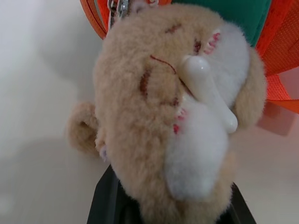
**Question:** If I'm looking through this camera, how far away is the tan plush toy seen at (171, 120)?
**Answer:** 5.8 cm.

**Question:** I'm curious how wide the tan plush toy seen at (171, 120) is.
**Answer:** It's about 4.6 cm across.

